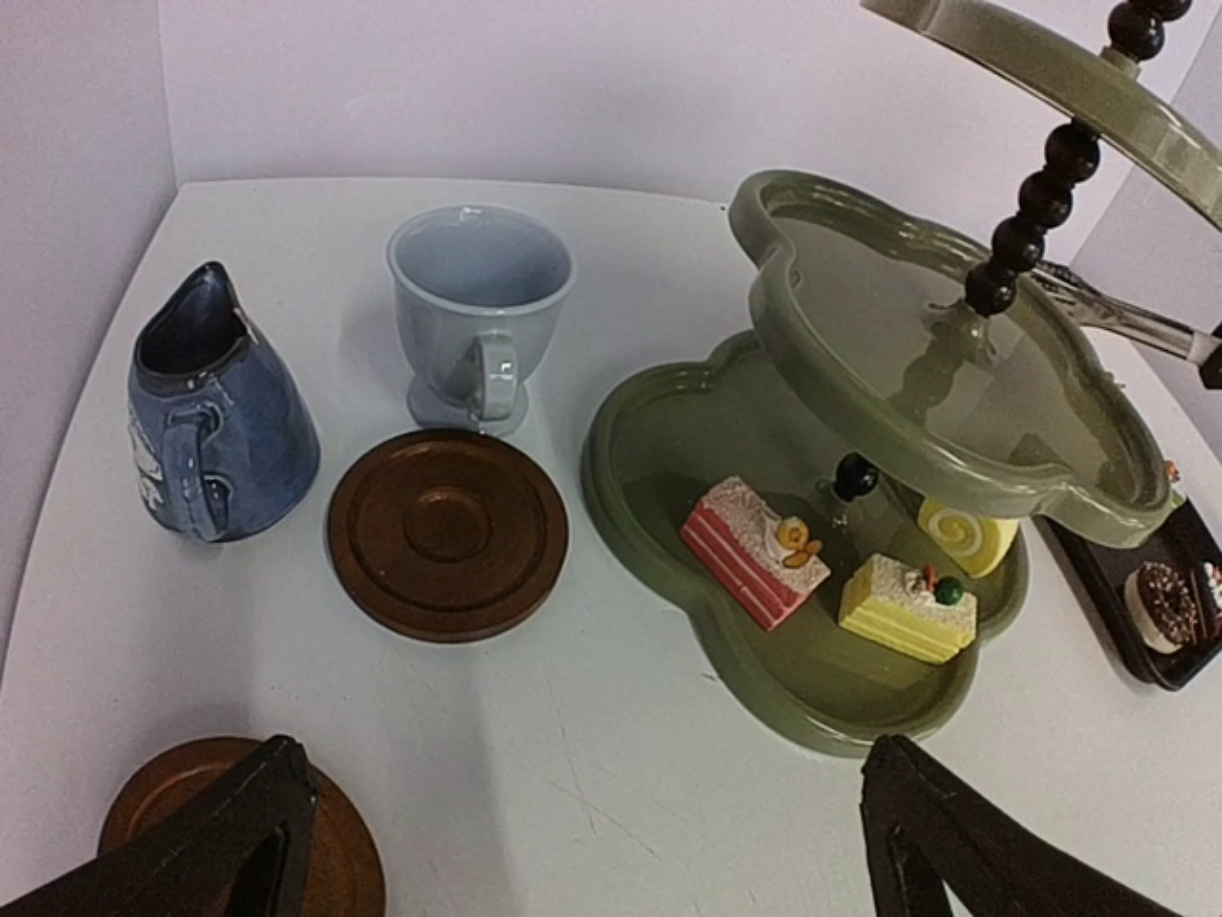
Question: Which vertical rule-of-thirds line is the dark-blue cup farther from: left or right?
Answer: right

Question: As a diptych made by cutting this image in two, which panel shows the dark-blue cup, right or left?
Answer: left

